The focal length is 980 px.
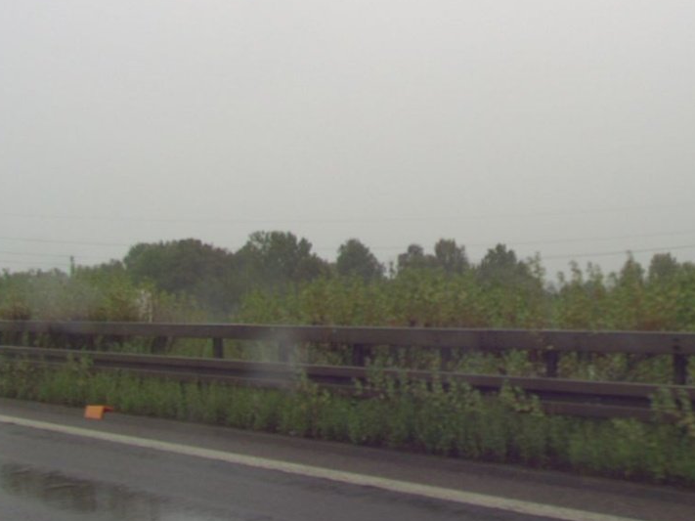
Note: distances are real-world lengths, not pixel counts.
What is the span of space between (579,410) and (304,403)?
3526 millimetres

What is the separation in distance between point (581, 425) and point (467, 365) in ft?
5.94

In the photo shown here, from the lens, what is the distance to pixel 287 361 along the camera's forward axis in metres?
11.7

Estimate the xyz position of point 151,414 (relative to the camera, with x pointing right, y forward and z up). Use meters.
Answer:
(-2.49, 12.89, -1.94)

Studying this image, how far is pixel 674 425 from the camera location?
7.27 metres

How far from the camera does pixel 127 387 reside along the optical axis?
13.2 metres

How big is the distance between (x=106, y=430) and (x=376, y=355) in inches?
131

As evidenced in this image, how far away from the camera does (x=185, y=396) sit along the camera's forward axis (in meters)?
12.2

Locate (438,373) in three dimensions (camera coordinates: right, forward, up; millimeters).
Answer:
(909, 9515, -1085)

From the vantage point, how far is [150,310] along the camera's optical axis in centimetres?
1435

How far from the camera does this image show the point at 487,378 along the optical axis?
887 centimetres

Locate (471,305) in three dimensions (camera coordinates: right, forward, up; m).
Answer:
(1.55, 11.91, -0.54)

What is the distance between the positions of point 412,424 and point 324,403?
163 centimetres

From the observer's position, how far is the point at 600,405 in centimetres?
800

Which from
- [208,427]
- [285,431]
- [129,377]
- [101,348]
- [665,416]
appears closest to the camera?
[665,416]

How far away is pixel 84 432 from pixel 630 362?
21.4 feet

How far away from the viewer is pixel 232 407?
38.0 ft

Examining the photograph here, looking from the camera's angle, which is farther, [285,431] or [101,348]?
[101,348]

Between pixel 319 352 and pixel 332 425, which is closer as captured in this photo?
pixel 332 425

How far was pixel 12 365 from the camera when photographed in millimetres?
16231

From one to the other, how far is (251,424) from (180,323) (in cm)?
373

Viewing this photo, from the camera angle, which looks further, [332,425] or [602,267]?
[332,425]

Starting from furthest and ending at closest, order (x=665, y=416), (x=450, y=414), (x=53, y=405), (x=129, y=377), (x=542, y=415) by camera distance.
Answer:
(x=53, y=405) → (x=129, y=377) → (x=450, y=414) → (x=542, y=415) → (x=665, y=416)
